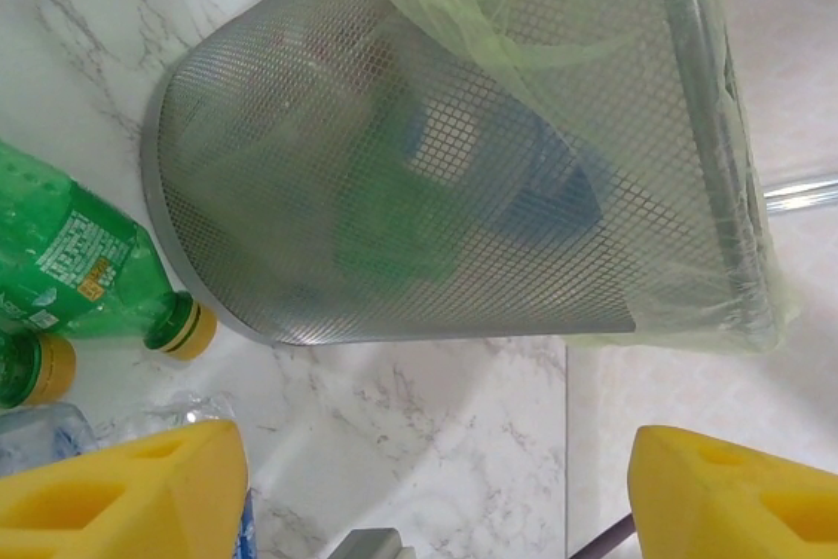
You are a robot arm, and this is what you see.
**Question:** To separate the yellow cap seen at (58, 362) from the gripper, is it good advice to move the yellow cap seen at (58, 362) toward the camera image's right?
**Answer:** no

**Question:** The yellow cap seen at (58, 362) would end up on which side, left or right, if the picture were turned through 360°?
**Answer:** left

**Question:** To drag a selection box from the center of the green bottle seen at (52, 259) to the center of the yellow cap seen at (58, 362) in top-origin pixel coordinates, would the y displacement be negative or positive?
**Answer:** positive

**Question:** If you slide a sheet of paper up over the printed photo from its bottom edge, which of the green bottle seen at (52, 259) or the yellow cap seen at (58, 362) gets hidden first?
**Answer:** the yellow cap

